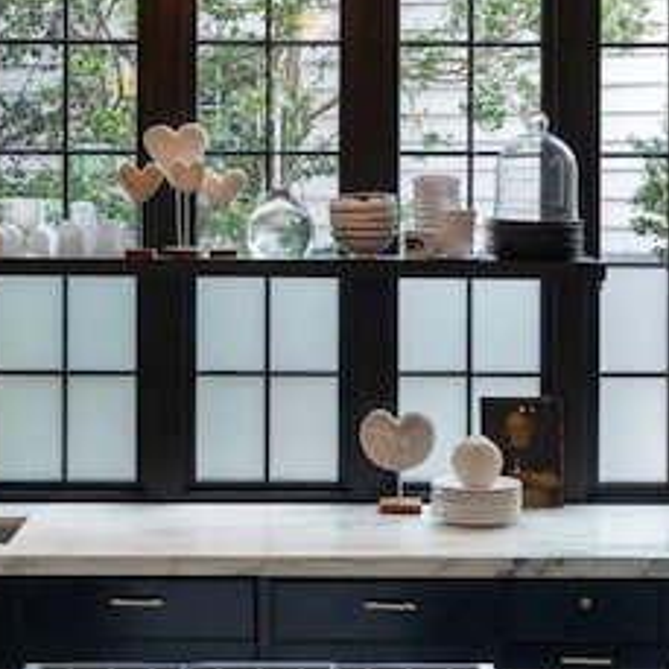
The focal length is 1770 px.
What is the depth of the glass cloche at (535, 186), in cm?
404.7
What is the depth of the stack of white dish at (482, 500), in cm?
398.0
